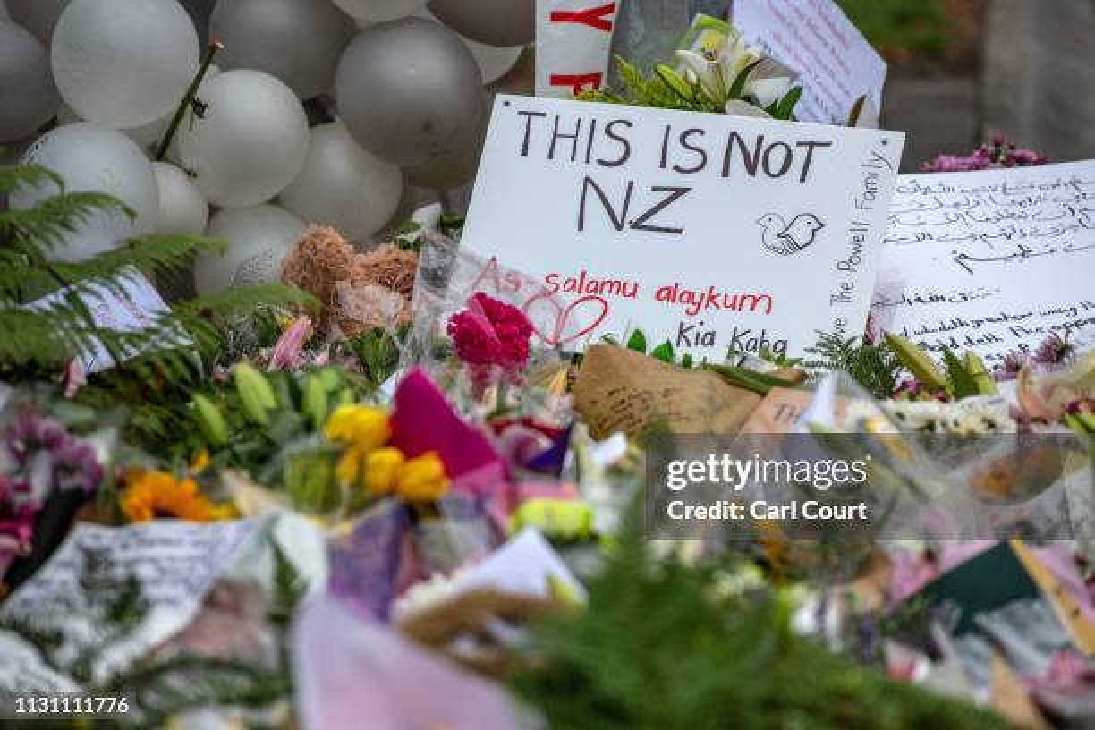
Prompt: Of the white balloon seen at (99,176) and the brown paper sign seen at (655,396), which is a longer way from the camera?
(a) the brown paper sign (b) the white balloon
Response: (b)

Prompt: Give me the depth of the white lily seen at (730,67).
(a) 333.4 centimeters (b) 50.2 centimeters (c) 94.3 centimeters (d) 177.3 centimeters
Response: (a)

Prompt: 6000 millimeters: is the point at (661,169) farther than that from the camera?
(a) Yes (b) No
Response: (b)

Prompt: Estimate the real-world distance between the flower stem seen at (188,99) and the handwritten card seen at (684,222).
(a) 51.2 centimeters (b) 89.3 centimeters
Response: (b)

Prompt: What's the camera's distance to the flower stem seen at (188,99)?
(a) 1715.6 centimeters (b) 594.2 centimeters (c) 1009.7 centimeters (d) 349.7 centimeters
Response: (d)

